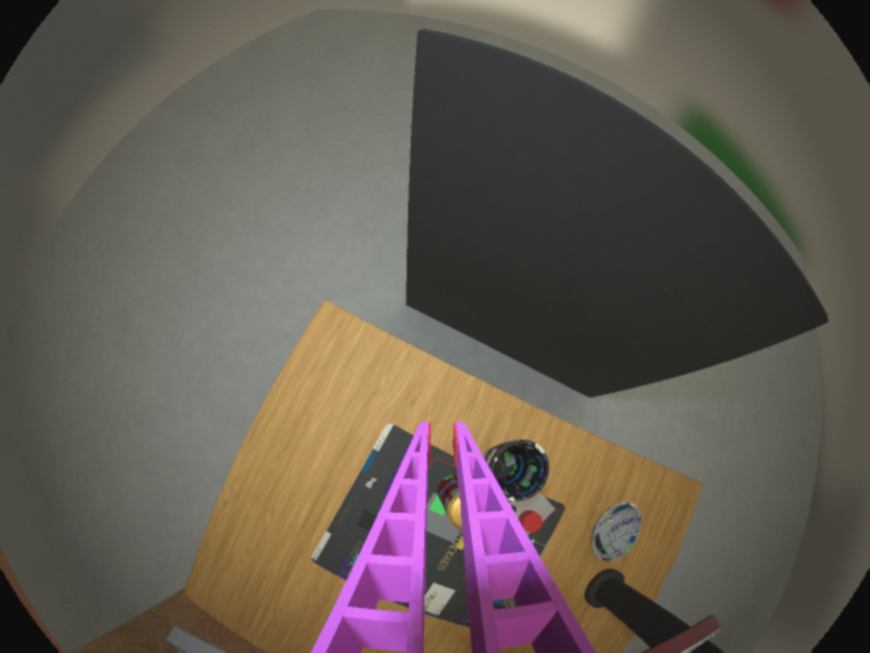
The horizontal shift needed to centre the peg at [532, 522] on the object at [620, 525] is 20 cm.
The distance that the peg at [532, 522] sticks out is 2 cm.
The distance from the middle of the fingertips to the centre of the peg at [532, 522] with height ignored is 24 cm.
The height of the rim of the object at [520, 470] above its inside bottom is 10 cm.
